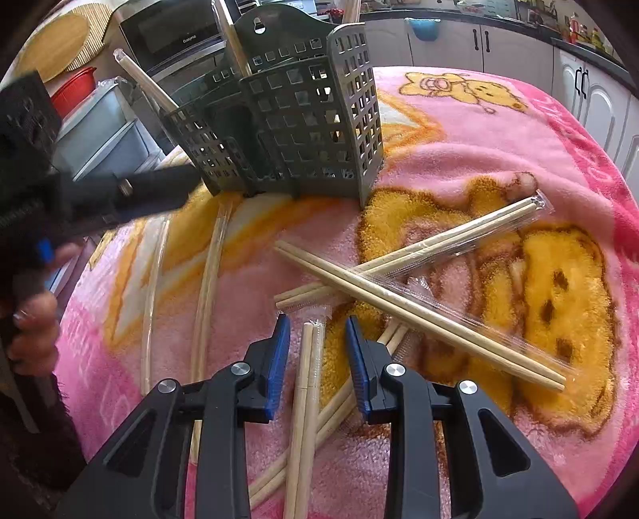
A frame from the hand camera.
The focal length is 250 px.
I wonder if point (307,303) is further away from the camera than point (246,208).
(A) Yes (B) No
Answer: B
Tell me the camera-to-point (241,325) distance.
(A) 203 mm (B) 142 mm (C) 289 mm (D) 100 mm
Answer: B
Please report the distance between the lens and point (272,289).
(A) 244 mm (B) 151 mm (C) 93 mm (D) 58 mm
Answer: B
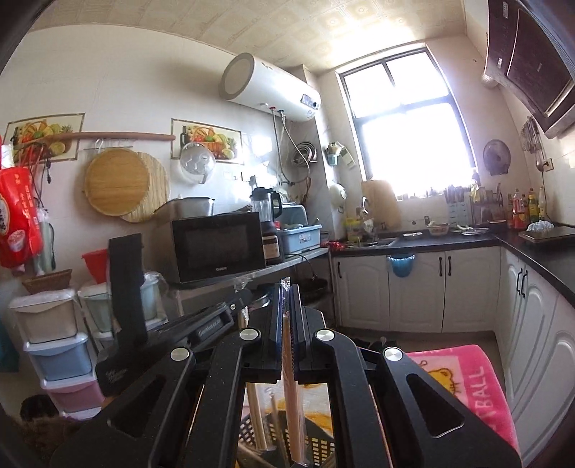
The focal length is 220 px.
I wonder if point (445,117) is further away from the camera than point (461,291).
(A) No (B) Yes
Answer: B
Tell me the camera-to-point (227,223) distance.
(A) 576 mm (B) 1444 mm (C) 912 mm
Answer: C
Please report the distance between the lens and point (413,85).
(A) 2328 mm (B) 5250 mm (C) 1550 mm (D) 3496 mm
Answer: C
